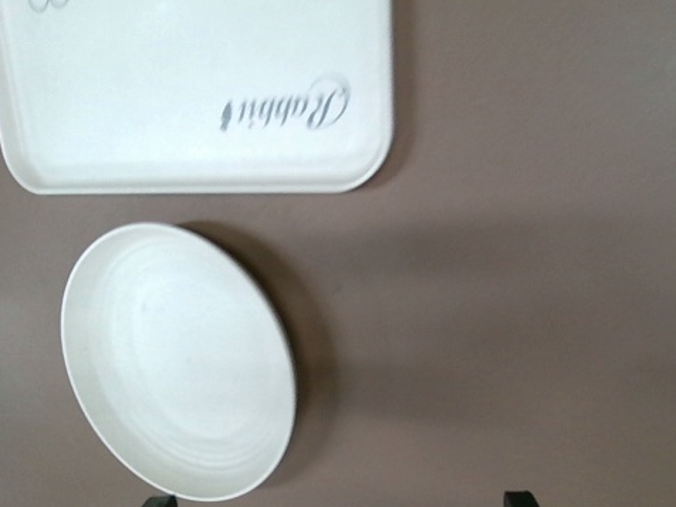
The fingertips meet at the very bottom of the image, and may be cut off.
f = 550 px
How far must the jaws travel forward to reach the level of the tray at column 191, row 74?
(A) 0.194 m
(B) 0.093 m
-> (A)
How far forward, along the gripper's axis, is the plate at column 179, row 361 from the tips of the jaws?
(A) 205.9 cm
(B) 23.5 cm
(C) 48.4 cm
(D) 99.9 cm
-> (B)
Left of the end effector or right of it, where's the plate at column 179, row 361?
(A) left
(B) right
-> (A)
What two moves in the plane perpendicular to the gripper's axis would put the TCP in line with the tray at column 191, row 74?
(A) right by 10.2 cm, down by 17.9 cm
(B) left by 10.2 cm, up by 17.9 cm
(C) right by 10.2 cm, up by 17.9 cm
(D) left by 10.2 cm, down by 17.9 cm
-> (B)
